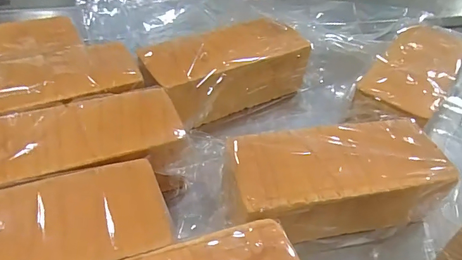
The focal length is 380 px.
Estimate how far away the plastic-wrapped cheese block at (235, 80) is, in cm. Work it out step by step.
Edge pixels: (158, 84), (309, 42)
Actual size ≈ 33.4 cm
Size in the image = √((309 − 158)² + (84 − 42)²) = 157 px
Depth = focal length × actual size ÷ size in the image = 380 × 33.4 ÷ 157 = 80.8 cm
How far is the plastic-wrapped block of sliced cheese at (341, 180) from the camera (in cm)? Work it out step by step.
Edge pixels: (227, 195), (457, 170)
Actual size ≈ 37.2 cm
Size in the image = √((457 − 227)² + (195 − 170)²) = 231 px
Depth = focal length × actual size ÷ size in the image = 380 × 37.2 ÷ 231 = 61.2 cm
